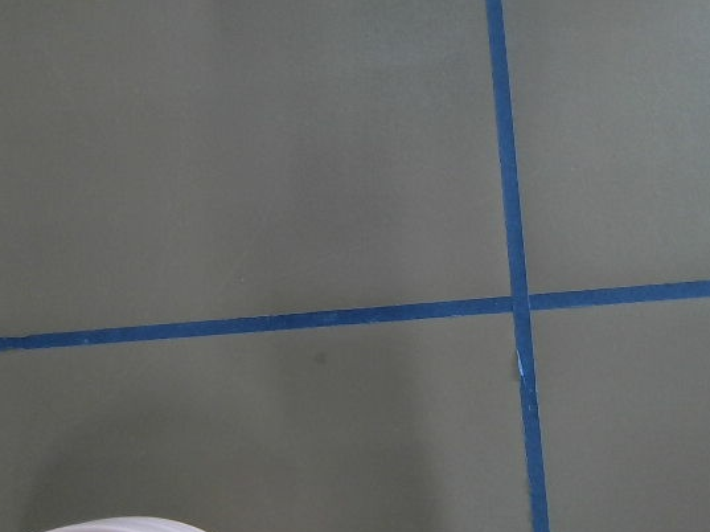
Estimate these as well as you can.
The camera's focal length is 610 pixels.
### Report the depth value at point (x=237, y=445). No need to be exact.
around 40 centimeters

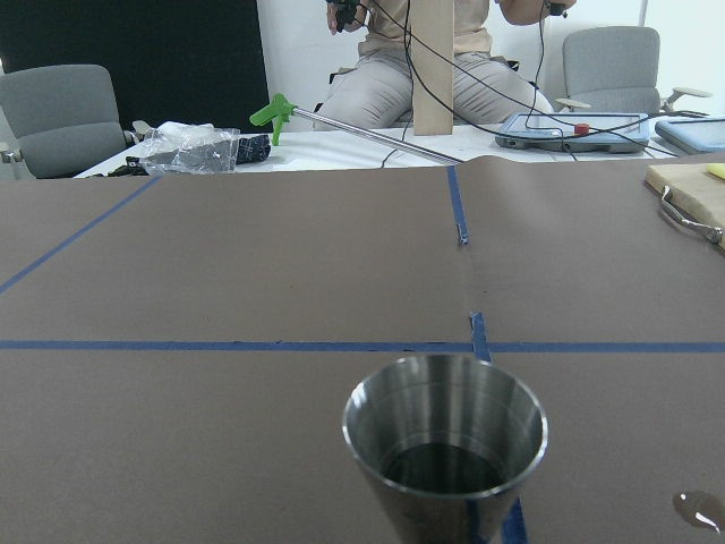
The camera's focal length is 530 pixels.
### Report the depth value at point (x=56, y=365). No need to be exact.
around 36 centimeters

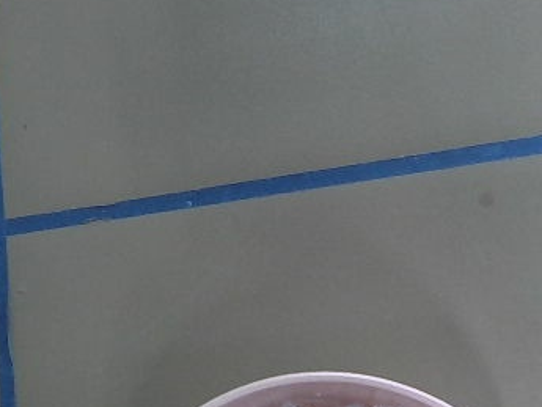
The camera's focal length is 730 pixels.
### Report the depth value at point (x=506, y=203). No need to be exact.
around 39 centimeters

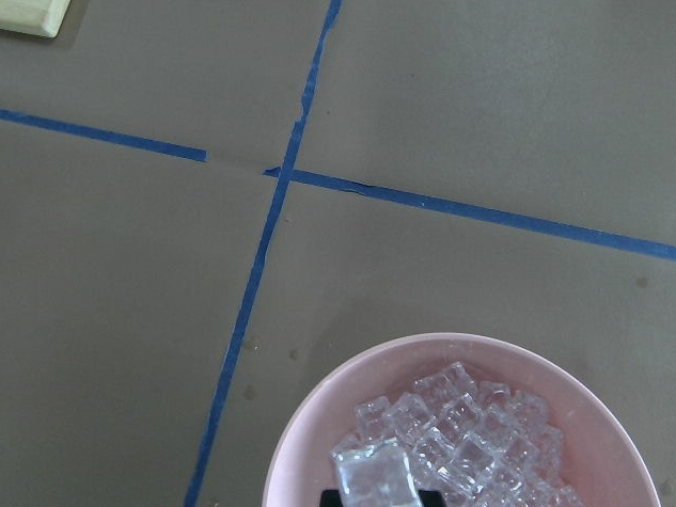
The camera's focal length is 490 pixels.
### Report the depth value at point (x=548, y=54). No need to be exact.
around 39 centimeters

